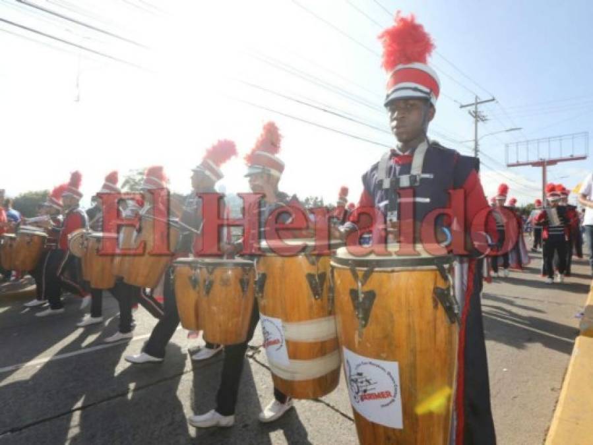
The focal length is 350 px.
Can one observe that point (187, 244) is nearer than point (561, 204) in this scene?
Yes

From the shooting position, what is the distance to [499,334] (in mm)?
4371

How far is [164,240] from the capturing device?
12.8 ft

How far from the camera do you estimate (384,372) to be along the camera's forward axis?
142cm

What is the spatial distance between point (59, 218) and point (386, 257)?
762cm

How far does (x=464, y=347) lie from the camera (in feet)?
5.65

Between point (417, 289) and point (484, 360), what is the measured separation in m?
0.72

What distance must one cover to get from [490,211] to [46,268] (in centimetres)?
676

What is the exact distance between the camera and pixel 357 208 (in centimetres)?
245

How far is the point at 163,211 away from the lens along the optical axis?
13.8 ft

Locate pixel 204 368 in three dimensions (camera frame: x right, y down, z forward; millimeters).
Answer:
(-948, 1504, 3588)

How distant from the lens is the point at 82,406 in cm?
283

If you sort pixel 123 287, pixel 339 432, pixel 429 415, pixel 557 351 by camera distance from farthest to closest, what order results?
pixel 123 287, pixel 557 351, pixel 339 432, pixel 429 415

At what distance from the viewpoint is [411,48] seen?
7.17 feet

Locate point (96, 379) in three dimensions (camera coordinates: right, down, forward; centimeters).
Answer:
(-191, 150, 334)

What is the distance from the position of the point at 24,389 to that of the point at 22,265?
390 cm

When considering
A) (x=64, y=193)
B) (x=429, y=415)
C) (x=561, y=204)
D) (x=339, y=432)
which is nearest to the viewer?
(x=429, y=415)

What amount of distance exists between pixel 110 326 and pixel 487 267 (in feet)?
22.3

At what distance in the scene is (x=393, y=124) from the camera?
2.12m

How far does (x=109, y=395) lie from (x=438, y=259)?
303cm

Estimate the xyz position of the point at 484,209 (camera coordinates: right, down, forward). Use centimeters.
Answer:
(101, -7, 187)

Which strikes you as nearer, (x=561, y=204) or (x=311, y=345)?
(x=311, y=345)

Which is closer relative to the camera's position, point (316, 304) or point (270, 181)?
point (316, 304)
